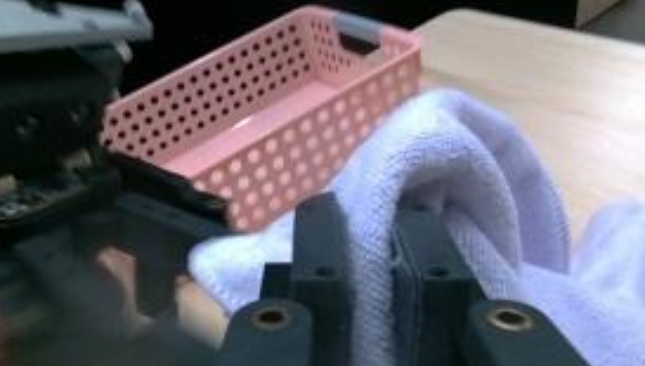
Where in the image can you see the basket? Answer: (289, 123)
